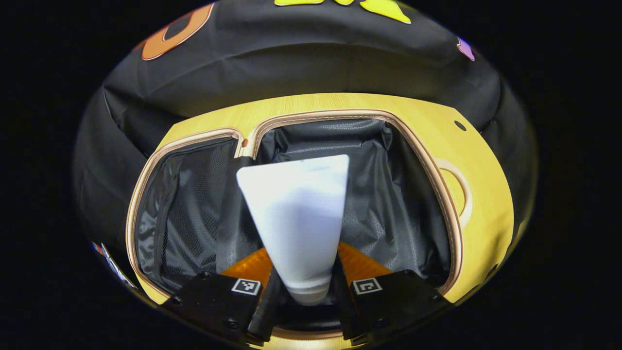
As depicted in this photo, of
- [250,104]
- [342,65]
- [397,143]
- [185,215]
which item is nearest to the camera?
[185,215]

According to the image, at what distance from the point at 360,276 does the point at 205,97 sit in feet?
1.693

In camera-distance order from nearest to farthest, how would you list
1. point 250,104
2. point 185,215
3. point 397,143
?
point 185,215, point 397,143, point 250,104

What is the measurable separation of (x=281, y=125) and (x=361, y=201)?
162mm

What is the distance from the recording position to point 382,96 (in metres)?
0.353

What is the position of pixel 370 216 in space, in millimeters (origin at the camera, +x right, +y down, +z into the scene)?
(77, 55, 180)

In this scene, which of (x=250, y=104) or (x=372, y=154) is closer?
(x=372, y=154)

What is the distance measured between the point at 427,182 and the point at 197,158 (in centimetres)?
32.9

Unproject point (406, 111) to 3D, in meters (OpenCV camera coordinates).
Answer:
(0.256, -0.200, 0.320)

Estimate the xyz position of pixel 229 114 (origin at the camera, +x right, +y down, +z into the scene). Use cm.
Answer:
(-21.0, -18.6, 33.9)

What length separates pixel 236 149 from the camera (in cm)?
18.5

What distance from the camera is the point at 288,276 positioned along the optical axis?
0.282 ft

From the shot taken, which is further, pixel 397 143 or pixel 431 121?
pixel 431 121

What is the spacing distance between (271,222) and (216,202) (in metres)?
0.138

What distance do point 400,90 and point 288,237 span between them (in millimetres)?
498

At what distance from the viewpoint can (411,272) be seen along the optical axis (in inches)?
2.44

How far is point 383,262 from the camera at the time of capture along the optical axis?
14.6 centimetres

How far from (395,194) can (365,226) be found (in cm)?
7.1

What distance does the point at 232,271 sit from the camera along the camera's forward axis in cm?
7.8

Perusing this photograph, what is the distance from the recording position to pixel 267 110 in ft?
1.085

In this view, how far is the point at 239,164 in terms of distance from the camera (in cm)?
16.8

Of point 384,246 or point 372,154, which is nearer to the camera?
point 384,246

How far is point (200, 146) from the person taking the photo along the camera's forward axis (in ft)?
0.695
